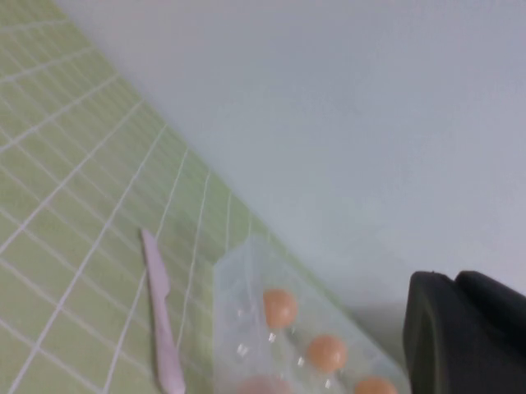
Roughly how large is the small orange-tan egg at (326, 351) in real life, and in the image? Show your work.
Real span ≈ 4.1 cm
Endpoints: (314, 339), (341, 366)
Span in the image = sqrt((341 - 314)^2 + (366 - 339)^2) = 38 px
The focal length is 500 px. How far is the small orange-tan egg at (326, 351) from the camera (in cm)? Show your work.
Depth = focal length * real span / span in the image = 500 * 4.1 / 38 = 53.9 cm
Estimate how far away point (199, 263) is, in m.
0.508
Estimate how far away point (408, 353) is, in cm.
12.2
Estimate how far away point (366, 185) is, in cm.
77.8
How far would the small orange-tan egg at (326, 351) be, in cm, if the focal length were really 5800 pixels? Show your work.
Depth = focal length * real span / span in the image = 5800 * 4.1 / 38 = 625.8 cm
